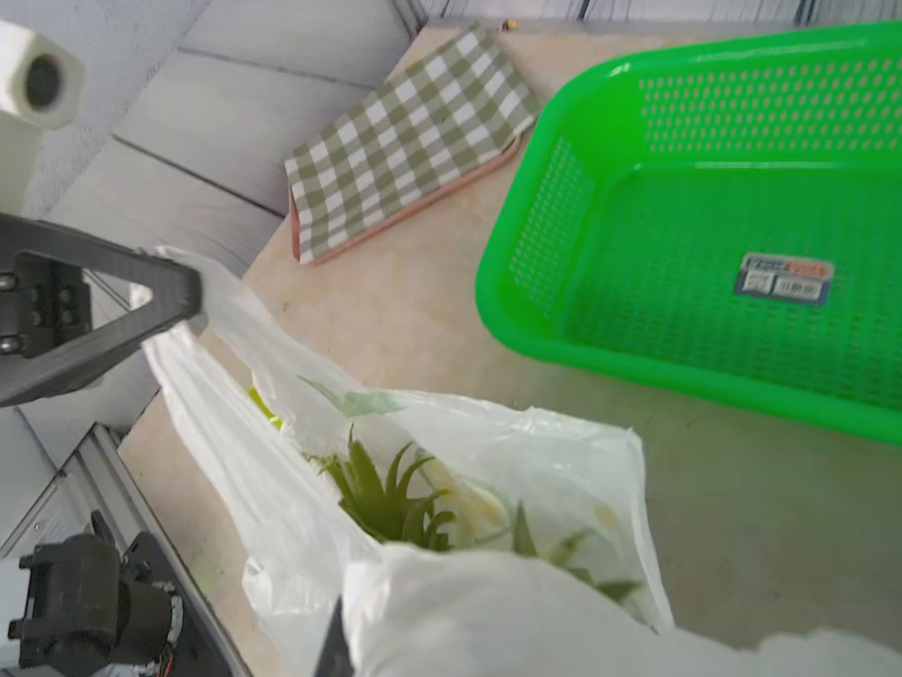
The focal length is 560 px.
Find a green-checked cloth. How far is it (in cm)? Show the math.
Position in the image: (451, 111)
Endpoints: (295, 209), (517, 71)
Span in the image = √((517 − 295)² + (209 − 71)²) = 261 px
Real span ≈ 31.2 cm
Distance from the camera = focal length × real span / span in the image = 560 × 31.2 / 261 = 66.9 cm
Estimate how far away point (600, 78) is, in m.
0.46
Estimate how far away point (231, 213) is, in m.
0.77
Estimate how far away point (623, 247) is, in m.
0.47
